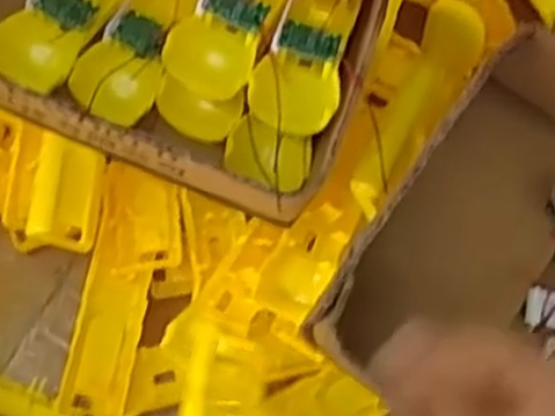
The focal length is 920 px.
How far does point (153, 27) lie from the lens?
557 millimetres

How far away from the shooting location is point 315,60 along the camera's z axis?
54.2cm

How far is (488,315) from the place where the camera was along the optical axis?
55.7 cm

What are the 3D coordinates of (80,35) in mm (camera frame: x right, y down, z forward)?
(-119, -105, 545)

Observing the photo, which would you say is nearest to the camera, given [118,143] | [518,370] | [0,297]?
[518,370]

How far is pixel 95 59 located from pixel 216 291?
0.533ft

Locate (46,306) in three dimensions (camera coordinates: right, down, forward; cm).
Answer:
(-15.8, 6.7, 62.0)

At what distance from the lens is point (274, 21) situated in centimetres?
53.9

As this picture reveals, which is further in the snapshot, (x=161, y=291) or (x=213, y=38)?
(x=161, y=291)

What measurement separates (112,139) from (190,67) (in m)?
0.067

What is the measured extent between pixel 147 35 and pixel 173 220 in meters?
0.121

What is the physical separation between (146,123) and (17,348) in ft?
0.604

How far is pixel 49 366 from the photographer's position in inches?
24.24

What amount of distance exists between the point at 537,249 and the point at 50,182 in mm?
294

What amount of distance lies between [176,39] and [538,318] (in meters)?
0.266

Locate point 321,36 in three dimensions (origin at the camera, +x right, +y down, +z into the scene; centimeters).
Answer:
(2.6, -10.2, 54.3)

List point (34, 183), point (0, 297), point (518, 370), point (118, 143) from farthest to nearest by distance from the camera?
point (0, 297), point (34, 183), point (118, 143), point (518, 370)

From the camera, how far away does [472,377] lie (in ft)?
1.282

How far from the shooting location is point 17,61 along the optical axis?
0.539 metres

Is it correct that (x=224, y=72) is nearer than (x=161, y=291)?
Yes

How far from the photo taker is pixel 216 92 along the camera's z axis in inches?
21.24

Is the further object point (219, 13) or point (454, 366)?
point (219, 13)

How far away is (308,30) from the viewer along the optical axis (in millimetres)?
542
